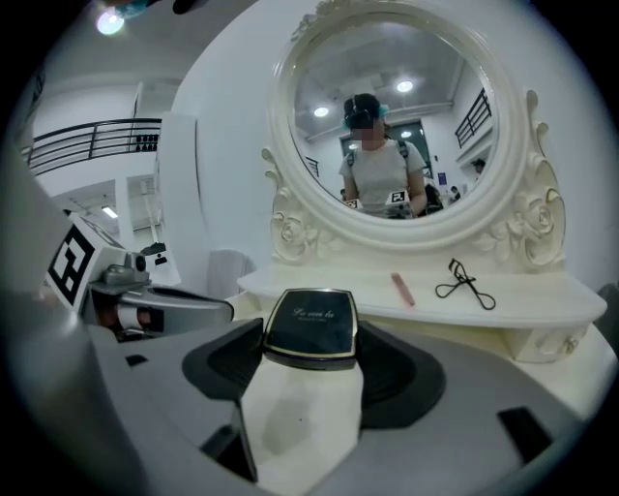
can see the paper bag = NO
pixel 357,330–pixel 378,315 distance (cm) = 8.9
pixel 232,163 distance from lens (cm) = 51.2
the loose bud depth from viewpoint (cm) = not in frame
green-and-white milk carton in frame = NO
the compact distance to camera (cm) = 10.3
